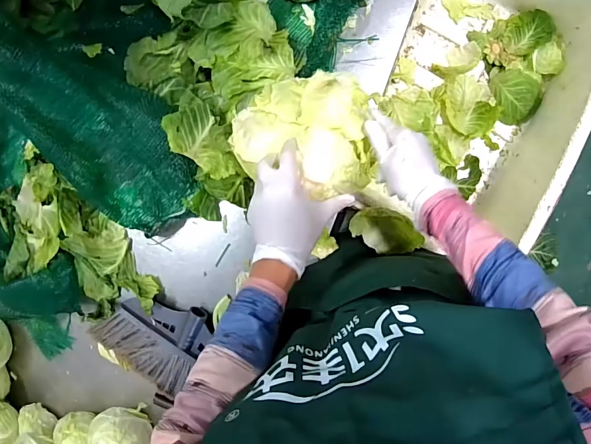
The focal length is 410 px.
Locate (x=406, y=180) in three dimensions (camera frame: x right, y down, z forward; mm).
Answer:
(123, -46, 439)

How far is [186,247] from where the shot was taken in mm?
622

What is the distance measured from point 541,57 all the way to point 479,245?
2.346 ft

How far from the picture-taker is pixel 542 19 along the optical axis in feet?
2.540

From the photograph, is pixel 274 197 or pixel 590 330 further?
pixel 274 197

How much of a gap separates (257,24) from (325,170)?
236mm

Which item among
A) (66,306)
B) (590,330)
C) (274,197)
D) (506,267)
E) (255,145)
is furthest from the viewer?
(66,306)

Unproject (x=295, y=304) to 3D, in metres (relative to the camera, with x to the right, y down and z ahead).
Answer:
(-0.001, 0.093, 0.456)

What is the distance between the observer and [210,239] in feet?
1.997

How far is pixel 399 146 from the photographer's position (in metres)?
0.453

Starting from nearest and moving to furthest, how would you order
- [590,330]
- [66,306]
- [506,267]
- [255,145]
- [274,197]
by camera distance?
[590,330], [506,267], [274,197], [255,145], [66,306]

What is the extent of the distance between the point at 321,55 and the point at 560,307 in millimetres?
434

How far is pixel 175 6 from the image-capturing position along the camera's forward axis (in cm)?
50.5

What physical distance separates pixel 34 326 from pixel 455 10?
1.244m

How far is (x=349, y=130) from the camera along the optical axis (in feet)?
1.659

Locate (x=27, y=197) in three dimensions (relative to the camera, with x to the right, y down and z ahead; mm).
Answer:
(-491, -32, 625)

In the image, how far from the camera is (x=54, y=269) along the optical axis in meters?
0.606

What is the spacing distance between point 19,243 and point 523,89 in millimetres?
1135

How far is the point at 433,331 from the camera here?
0.849 feet

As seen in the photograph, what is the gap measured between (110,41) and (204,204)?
0.333m

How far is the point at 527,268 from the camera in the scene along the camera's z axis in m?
0.341

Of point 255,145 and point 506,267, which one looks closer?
point 506,267
